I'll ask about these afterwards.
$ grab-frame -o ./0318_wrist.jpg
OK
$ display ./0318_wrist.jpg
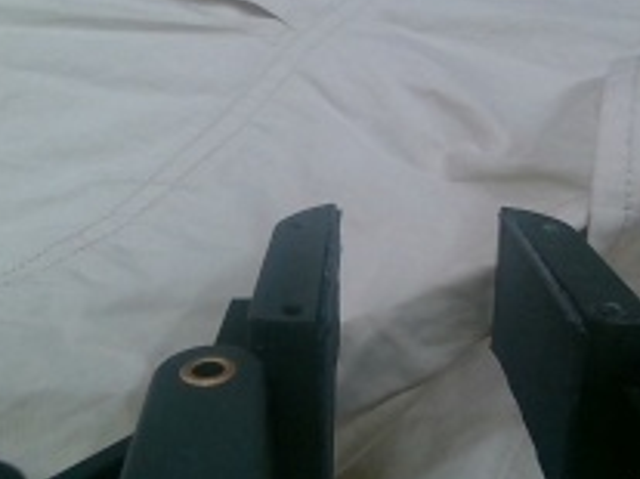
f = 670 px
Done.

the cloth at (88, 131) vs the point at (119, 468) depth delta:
11.3 centimetres
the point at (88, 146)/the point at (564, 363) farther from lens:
the point at (88, 146)
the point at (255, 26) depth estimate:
21.4 centimetres
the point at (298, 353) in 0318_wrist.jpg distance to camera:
7.5 centimetres
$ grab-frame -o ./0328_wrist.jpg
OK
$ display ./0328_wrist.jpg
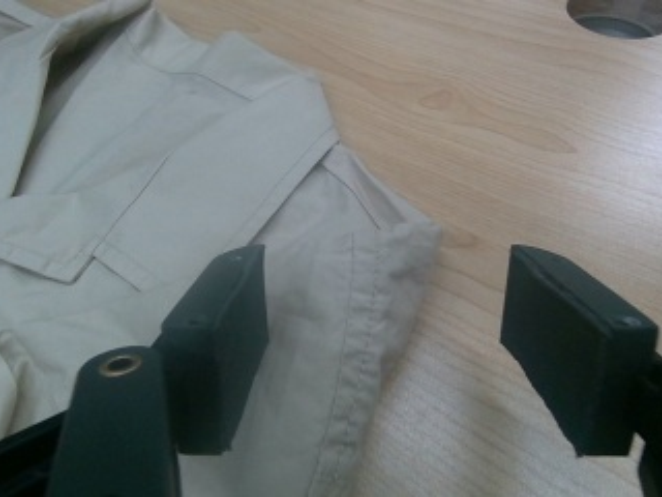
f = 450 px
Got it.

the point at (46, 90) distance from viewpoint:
20.4 centimetres
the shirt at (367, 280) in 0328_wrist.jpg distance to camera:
10.4 centimetres
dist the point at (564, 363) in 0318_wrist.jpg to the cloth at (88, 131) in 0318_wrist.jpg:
14.4 centimetres
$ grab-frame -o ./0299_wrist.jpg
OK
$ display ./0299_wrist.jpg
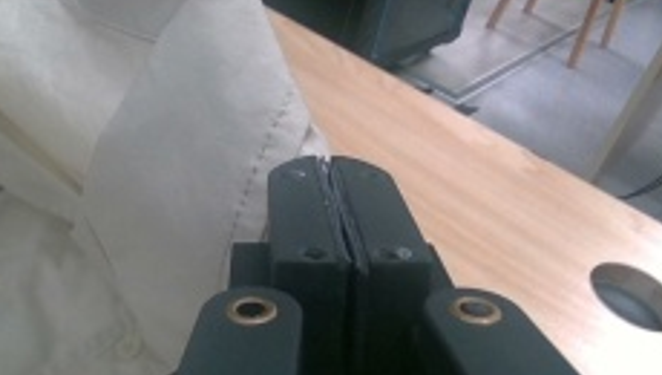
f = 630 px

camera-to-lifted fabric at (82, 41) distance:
18.1 centimetres
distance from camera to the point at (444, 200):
39.5 centimetres
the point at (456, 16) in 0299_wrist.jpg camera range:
208.3 centimetres
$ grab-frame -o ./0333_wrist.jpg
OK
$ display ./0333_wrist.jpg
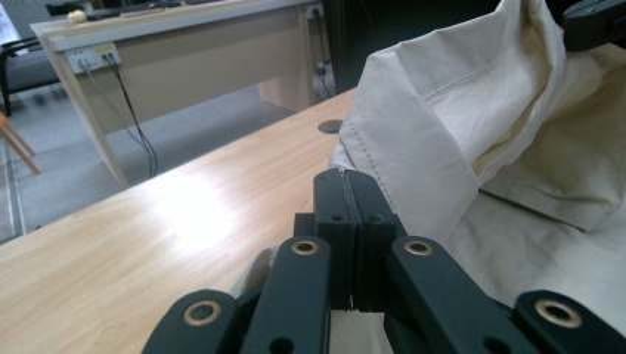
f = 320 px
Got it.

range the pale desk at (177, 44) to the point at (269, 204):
135.9 centimetres
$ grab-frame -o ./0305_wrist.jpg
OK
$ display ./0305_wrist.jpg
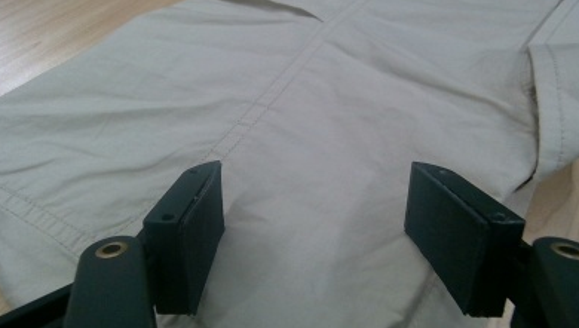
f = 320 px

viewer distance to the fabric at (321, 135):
13.0 centimetres
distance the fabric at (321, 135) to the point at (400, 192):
3.9 centimetres
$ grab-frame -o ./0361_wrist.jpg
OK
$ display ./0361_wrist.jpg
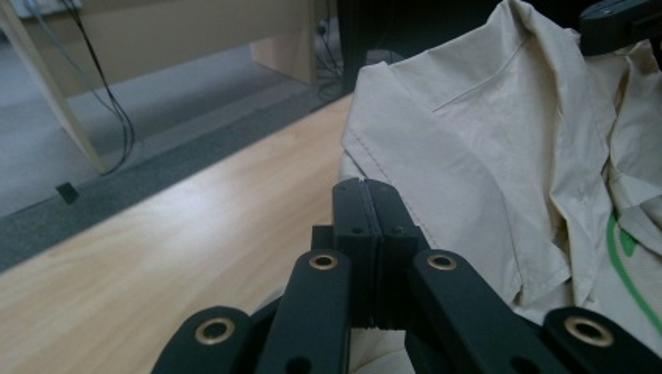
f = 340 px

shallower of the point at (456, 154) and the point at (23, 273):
the point at (456, 154)
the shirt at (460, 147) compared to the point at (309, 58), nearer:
the shirt at (460, 147)
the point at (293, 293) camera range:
6.2 centimetres
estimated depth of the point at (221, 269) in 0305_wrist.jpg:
9.2 centimetres
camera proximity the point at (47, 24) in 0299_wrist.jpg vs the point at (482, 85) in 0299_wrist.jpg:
the point at (47, 24) in 0299_wrist.jpg
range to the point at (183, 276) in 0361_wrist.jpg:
24.7 centimetres
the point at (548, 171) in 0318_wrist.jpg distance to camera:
17.2 centimetres
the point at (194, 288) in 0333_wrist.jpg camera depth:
25.6 centimetres
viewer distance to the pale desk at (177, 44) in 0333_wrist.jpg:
141.7 centimetres
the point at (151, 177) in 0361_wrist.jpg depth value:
134.8 centimetres
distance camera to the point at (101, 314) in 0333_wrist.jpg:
24.3 centimetres
